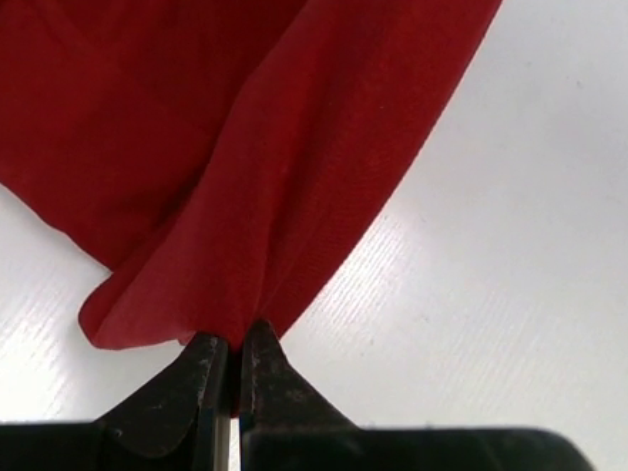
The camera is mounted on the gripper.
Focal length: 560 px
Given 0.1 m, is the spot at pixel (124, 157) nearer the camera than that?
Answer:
Nope
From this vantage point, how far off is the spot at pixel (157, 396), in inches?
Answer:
3.4 in
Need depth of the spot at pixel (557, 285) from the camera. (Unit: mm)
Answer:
407 mm
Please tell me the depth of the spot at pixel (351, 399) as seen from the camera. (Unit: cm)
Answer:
34.4 cm
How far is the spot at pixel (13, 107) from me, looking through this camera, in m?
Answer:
0.275 m
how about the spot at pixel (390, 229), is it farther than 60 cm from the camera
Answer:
Nope
